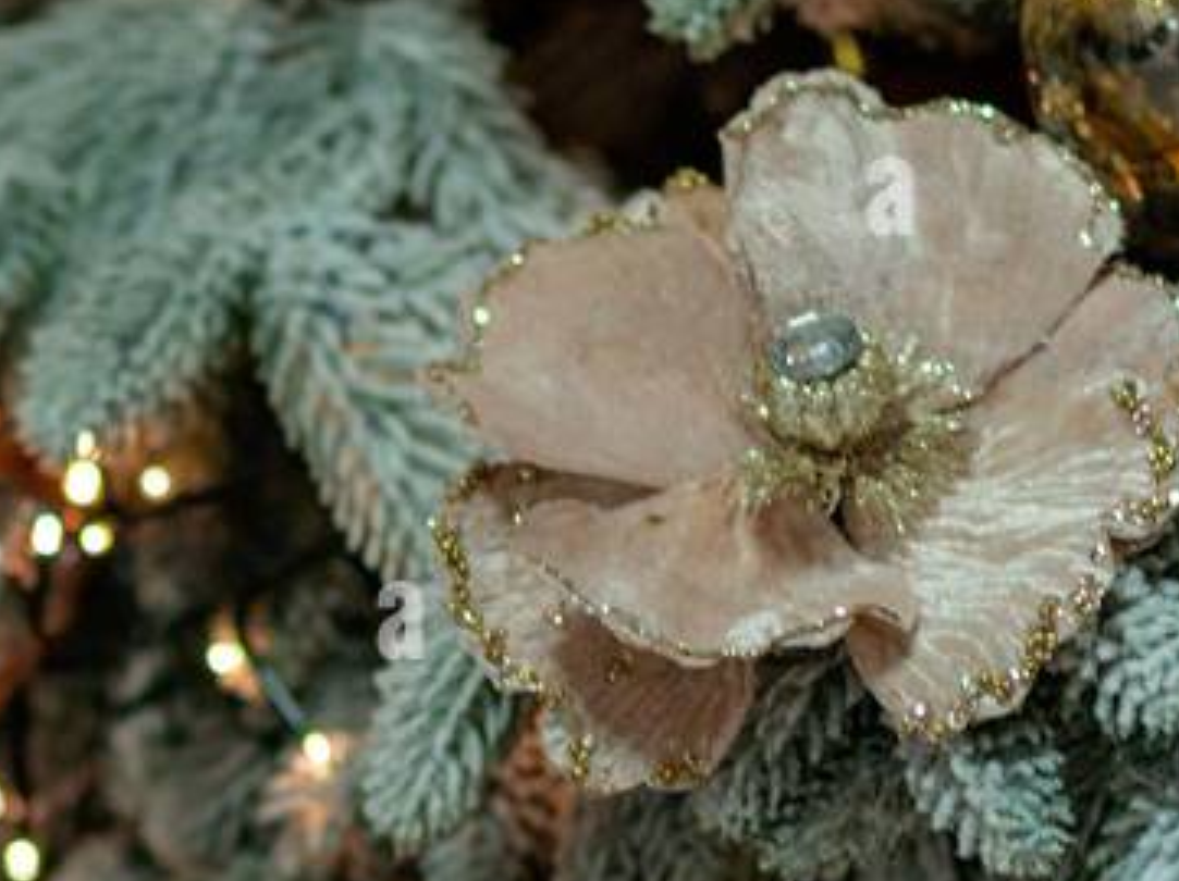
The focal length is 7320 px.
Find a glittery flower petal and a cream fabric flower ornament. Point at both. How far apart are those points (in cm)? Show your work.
Glittery flower petal: pixel (1040, 510), depth ≈ 135.0 cm
Cream fabric flower ornament: pixel (814, 432), depth ≈ 136.3 cm
Gap across the image ≈ 4.3 cm
Depth gap = 136.3 − 135.0 = 1.3 cm
Straight-line distance = √(gap across the image² + depth gap²) = √(4.3² + 1.3²) = 4.5 cm
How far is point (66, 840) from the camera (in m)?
1.608
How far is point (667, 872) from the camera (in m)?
1.426
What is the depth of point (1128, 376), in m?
1.349
